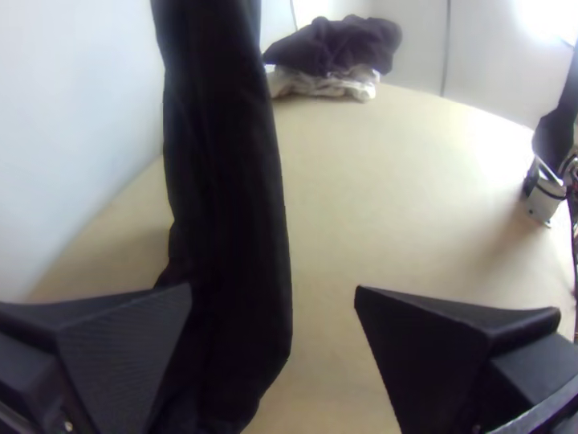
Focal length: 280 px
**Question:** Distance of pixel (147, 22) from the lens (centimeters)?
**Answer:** 46.1 centimetres

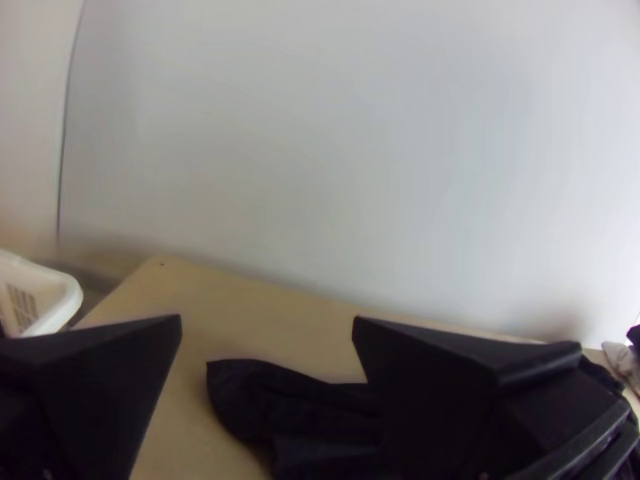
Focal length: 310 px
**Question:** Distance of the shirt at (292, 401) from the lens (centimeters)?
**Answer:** 24.0 centimetres

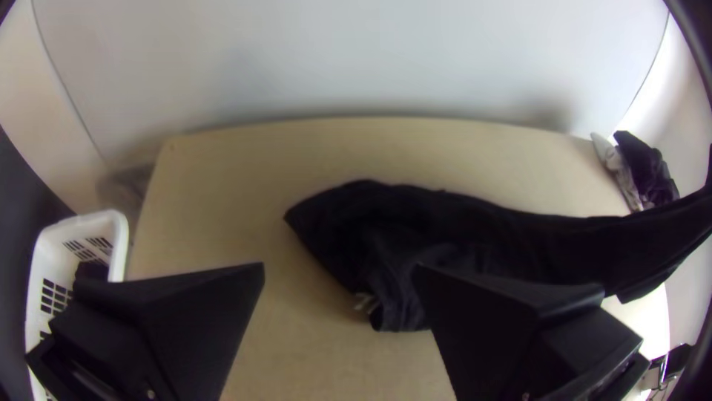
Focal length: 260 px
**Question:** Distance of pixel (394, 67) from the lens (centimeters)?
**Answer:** 43.9 centimetres

